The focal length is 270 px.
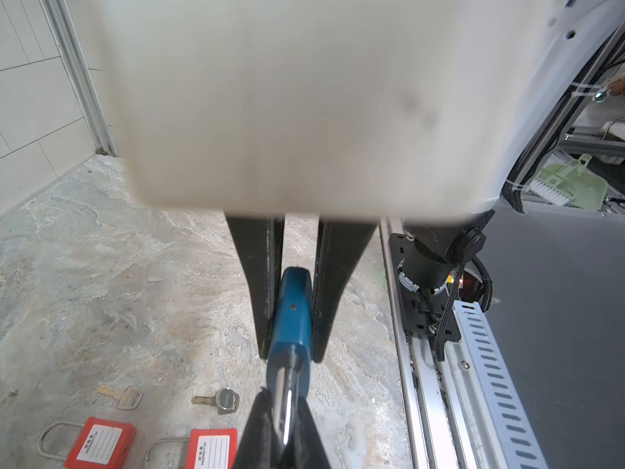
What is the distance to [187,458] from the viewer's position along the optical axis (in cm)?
22.9

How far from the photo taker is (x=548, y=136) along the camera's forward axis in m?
0.63

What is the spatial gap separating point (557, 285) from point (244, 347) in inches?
20.29

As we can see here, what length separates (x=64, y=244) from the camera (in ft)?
1.36

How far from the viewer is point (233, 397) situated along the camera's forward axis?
0.946ft

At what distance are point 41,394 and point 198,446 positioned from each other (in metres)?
0.20

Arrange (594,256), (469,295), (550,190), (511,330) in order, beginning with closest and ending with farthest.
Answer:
(511,330)
(469,295)
(594,256)
(550,190)

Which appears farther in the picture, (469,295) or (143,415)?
(469,295)

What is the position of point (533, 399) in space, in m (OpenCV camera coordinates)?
(0.256, 0.182, 0.352)

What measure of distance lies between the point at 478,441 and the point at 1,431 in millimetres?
498

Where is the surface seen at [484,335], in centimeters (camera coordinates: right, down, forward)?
(23.3, 13.2, 40.8)

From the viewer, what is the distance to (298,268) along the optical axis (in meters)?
0.12

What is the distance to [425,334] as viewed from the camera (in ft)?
1.27

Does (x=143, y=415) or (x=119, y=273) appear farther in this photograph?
(x=119, y=273)

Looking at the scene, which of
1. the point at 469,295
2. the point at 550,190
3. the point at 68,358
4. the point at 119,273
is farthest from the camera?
the point at 550,190

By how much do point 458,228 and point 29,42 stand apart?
2.746 ft

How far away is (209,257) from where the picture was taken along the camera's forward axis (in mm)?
443

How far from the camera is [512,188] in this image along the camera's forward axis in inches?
27.04

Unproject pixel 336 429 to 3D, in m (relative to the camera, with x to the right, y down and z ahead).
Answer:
(0.025, 0.196, 0.290)

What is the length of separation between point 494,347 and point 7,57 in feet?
3.08

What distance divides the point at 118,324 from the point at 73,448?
0.14 meters

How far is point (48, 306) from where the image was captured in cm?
33.0

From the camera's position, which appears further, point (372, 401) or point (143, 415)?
point (372, 401)
